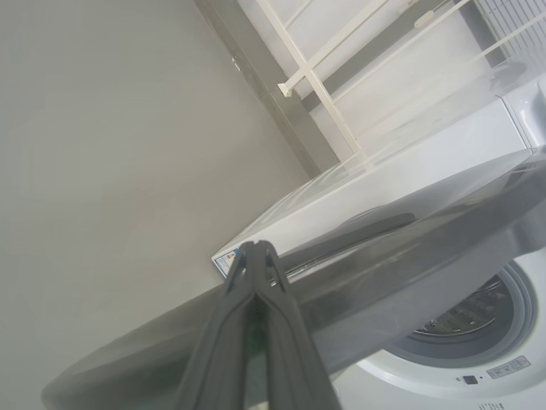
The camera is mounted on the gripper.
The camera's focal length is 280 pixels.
Distance from pixel 66,360 to pixel 325,219?
A: 41.6 inches B: 5.6 inches C: 10.9 inches D: 21.3 inches

D

If you measured straight from pixel 150,313 to pixel 429,335 with a ruler, what would you get?
A: 12.5 inches B: 24.1 inches

B

Is it pixel 203,242 or pixel 429,335 that's closer to the camera?
A: pixel 203,242 B: pixel 429,335

B

Could you estimate how far pixel 150,313 is from the camera?
A: 14.1 inches B: 7.9 inches C: 25.2 inches D: 4.5 inches

C

